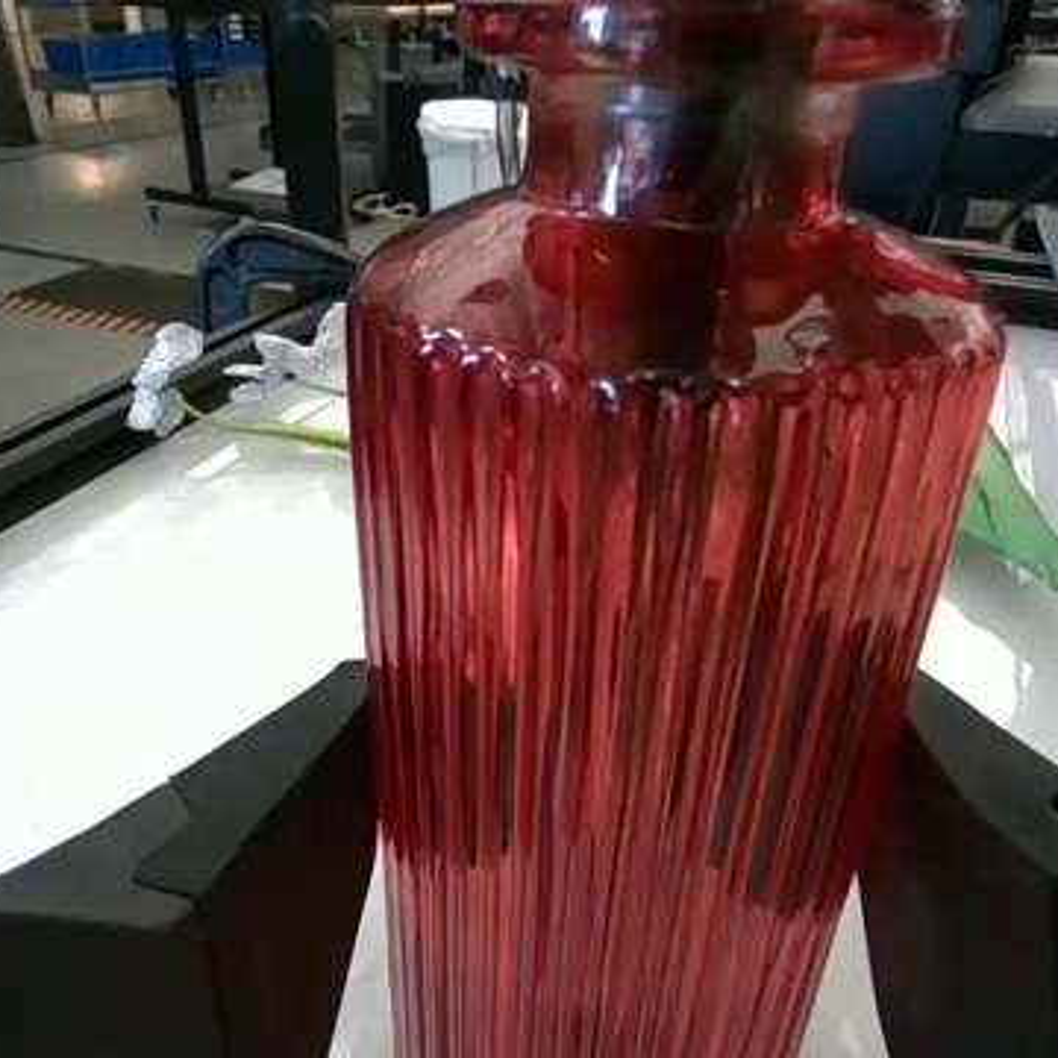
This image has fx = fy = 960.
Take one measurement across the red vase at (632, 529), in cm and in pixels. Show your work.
True size ≈ 4.7 cm
Endpoints: (362, 529), (950, 529)
Size in the image = 950 - 362 = 588 px
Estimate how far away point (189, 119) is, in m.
3.886
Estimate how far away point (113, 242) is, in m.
3.534
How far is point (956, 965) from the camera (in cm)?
7.3
